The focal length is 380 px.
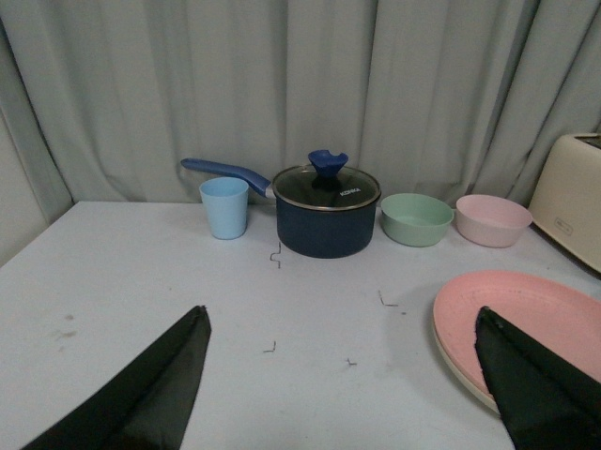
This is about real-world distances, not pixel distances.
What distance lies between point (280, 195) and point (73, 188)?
0.426 m

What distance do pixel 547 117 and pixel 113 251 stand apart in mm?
746

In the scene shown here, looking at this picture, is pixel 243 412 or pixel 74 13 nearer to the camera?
pixel 243 412

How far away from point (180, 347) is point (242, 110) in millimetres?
569

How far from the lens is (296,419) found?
34.8 cm

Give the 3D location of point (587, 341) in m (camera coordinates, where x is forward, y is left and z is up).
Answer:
(0.424, -0.328, -0.127)

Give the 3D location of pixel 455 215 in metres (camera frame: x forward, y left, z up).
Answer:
(0.665, -0.277, 0.028)

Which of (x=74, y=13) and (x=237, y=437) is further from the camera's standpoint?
(x=74, y=13)

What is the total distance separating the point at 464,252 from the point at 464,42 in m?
0.321

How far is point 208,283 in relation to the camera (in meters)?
0.527

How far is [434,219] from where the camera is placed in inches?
25.91

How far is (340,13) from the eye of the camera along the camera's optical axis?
1.692 ft

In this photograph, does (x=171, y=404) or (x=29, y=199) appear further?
(x=29, y=199)

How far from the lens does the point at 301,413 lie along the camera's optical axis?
353 mm

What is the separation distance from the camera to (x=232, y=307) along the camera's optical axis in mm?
484

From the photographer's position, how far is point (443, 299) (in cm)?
45.2

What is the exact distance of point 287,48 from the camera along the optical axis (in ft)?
1.767

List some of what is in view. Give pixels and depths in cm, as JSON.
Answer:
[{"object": "pink plate", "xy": [531, 320], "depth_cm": 45.5}]
